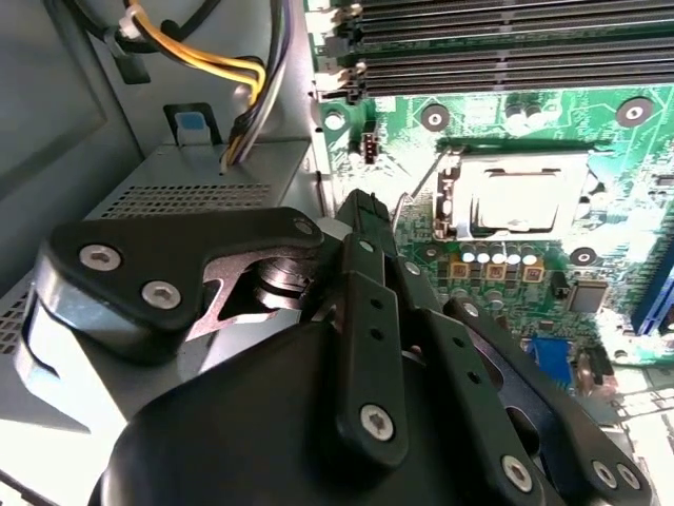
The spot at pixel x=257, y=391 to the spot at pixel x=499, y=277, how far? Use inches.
7.1 in

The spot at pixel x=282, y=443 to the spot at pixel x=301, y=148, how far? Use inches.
6.2 in

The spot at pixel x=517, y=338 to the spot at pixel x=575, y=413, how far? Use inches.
6.7 in

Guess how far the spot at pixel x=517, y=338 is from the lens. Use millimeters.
255 mm

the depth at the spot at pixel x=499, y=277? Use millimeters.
217 mm

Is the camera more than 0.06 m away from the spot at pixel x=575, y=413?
Yes

